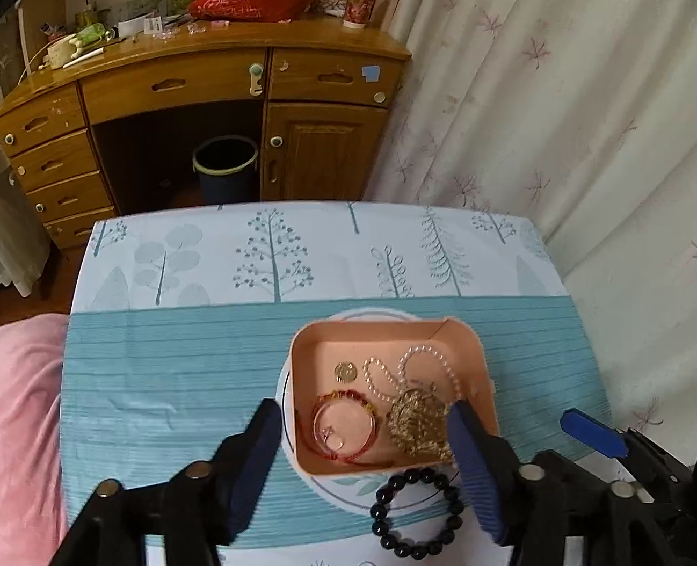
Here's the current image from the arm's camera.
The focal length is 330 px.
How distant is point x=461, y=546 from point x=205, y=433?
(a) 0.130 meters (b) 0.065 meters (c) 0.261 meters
(c)
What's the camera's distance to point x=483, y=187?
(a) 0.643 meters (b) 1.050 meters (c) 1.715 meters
(a)
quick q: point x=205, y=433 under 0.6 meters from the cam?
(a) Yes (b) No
(a)
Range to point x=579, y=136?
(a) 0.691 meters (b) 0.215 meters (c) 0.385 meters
(c)
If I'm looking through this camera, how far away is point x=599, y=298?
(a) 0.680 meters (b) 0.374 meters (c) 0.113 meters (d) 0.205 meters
(b)
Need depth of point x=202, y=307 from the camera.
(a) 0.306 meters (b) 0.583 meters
(a)
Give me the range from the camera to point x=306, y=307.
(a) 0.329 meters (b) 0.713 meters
(a)
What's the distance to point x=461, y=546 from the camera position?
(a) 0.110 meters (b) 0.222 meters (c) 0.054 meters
(b)
